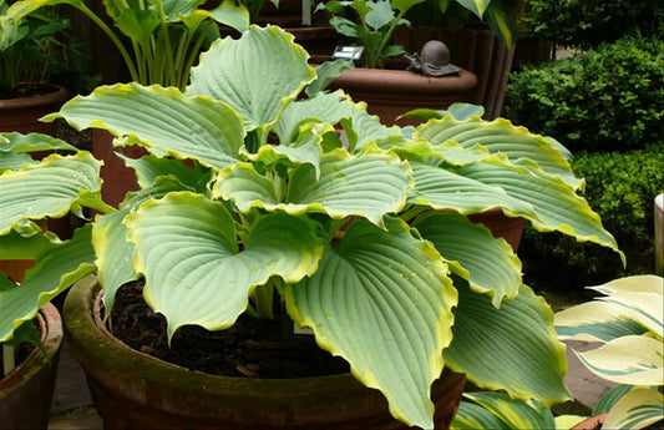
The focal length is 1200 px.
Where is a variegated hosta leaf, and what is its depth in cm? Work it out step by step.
Location: (160, 121)
Edge pixels: (65, 104), (242, 138)
Apparent size = √((242 − 65)² + (138 − 104)²) = 180 px
Physical size ≈ 20.0 cm
Distance = focal length × physical size ÷ apparent size = 1200 × 20.0 ÷ 180 = 133.3 cm
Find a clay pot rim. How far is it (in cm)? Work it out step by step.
Location: (152, 364)
Edge pixels: (65, 317), (376, 391)
Apparent size = √((376 − 65)² + (391 − 317)²) = 320 px
Physical size ≈ 35.5 cm
Distance = focal length × physical size ÷ apparent size = 1200 × 35.5 ÷ 320 = 133.1 cm
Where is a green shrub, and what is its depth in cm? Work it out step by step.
Location: (596, 97)
Edge pixels: (505, 107), (663, 89)
Apparent size = √((663 − 505)² + (107 − 89)²) = 159 px
Physical size ≈ 34.5 cm
Distance = focal length × physical size ÷ apparent size = 1200 × 34.5 ÷ 159 = 260.4 cm
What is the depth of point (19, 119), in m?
2.412
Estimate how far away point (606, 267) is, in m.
2.558
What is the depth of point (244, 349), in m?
1.350
